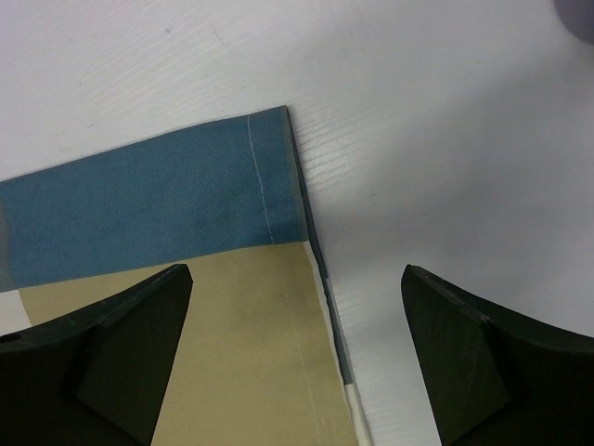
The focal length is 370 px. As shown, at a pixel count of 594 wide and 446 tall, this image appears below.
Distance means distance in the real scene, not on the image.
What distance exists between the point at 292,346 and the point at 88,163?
152mm

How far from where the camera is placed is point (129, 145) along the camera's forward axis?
198 mm

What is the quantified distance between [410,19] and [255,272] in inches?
5.70

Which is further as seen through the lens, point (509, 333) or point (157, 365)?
point (157, 365)

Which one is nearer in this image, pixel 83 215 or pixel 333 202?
pixel 333 202

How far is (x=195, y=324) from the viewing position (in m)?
0.21

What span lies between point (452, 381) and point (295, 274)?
0.10 metres

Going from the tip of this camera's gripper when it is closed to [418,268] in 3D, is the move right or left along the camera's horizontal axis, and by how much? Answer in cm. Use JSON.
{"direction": "right", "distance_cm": 4.7}

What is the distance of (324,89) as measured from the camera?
0.18 m

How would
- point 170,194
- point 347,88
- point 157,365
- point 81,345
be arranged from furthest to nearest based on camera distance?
point 170,194 > point 347,88 > point 157,365 > point 81,345

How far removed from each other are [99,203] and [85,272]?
4.5cm

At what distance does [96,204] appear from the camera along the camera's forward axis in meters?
0.21

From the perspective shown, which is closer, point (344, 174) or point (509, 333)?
point (509, 333)

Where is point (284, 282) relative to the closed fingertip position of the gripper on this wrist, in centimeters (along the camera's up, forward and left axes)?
(-1.1, 4.7, 0.5)

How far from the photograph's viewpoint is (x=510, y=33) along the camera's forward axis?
0.525 ft

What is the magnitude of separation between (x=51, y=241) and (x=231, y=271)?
0.368 ft

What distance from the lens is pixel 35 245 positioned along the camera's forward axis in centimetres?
21.8

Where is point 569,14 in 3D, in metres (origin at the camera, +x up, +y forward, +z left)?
(0.088, 0.154, -0.118)

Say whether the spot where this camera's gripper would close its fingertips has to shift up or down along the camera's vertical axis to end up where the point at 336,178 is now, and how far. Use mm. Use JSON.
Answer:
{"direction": "up", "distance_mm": 42}

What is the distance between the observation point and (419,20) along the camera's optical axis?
0.542 ft

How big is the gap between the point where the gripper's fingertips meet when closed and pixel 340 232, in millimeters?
47

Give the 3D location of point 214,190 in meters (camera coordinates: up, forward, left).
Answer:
(0.016, 0.193, 0.042)

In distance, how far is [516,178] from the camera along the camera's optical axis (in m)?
0.17

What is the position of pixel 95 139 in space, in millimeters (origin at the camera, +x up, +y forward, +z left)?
(45, 198, 108)

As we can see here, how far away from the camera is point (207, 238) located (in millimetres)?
198

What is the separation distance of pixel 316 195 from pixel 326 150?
2.3cm

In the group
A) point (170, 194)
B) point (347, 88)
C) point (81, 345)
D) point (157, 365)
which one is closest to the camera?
point (81, 345)
